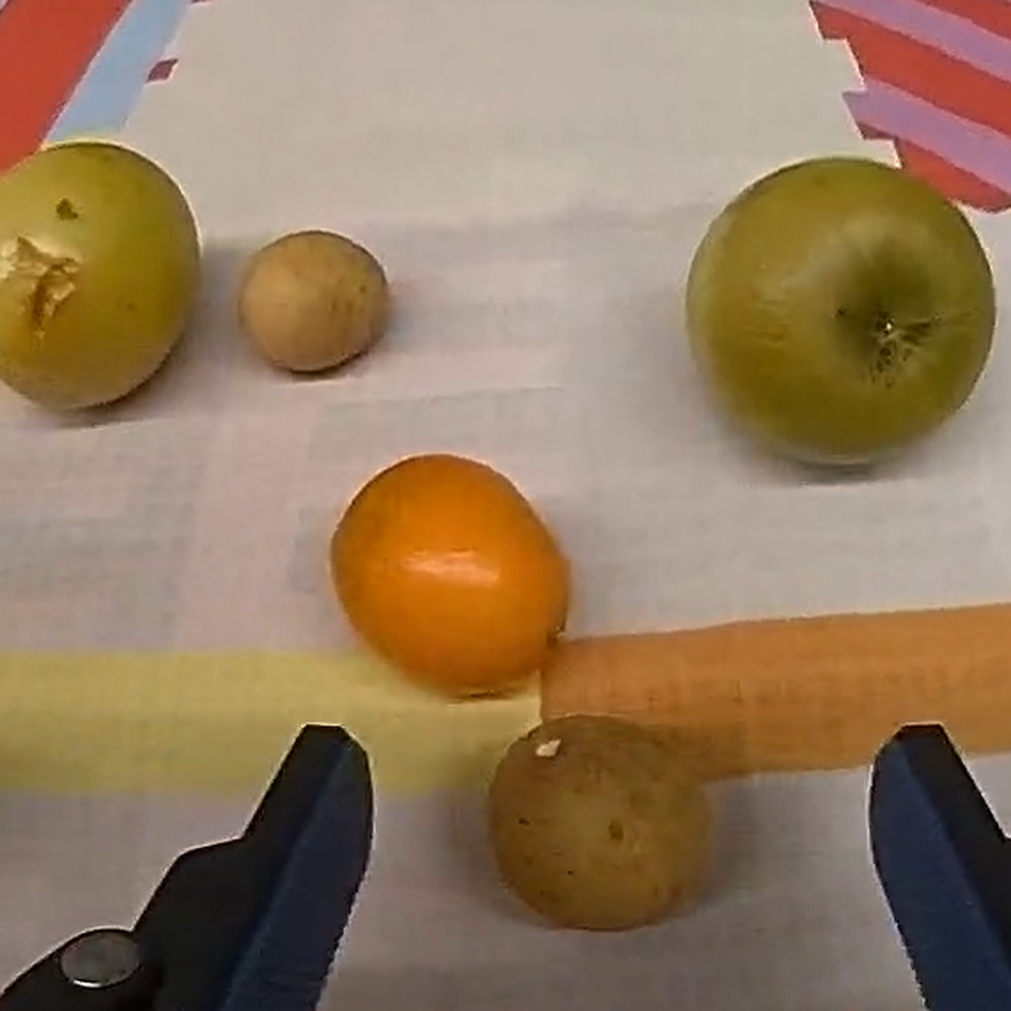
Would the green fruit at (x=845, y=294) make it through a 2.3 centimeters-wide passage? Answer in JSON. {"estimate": false}
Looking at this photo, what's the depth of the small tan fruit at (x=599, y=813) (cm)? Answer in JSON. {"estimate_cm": 11.9}
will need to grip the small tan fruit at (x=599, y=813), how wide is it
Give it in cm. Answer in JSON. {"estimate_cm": 2.6}
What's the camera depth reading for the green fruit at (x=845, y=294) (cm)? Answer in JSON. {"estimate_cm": 15.2}
